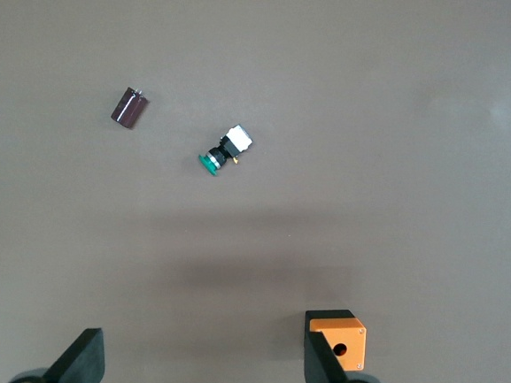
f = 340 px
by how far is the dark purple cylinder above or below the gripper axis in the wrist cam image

up 171 millimeters

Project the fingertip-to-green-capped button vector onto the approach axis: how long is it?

355 millimeters

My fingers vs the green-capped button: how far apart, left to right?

right 9 millimeters

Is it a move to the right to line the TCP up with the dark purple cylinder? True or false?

false

